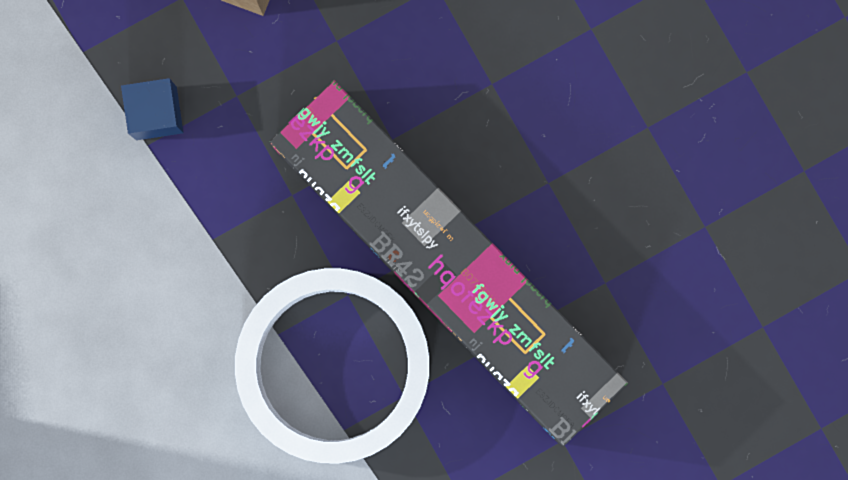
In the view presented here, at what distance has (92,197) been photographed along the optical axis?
849 mm

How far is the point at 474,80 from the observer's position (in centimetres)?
85.5

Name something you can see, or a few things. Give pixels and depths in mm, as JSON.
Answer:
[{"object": "cube", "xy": [152, 109], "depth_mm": 828}]

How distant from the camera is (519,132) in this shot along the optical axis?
0.852 metres

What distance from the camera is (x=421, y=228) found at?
810 mm

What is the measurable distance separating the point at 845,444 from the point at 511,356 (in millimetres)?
182

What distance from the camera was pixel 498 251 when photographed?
2.655ft

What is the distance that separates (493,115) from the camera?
2.799 feet

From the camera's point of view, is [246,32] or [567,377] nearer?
[567,377]

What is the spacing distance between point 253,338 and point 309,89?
0.134 m

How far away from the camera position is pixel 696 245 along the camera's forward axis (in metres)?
0.848

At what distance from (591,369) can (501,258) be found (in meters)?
0.070

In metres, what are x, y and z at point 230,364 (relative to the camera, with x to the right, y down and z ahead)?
(-0.099, 0.064, 0.842)

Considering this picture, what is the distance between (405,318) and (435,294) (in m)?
0.023

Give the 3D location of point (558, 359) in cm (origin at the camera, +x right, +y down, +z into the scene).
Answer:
(6.6, 5.9, 80.5)

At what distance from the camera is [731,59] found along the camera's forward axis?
85.6cm
